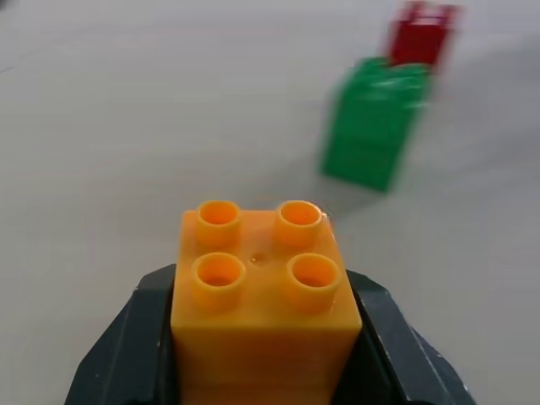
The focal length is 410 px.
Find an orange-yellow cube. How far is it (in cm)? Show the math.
Location: (267, 324)
Edge pixels: (171, 314), (358, 314)
Span in the image = 358 - 171 = 187 px
Physical span: about 3.1 cm
Depth = focal length * physical span / span in the image = 410 * 3.1 / 187 = 6.8 cm
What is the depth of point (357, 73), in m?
0.166
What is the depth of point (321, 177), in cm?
18.2
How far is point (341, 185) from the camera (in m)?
0.178
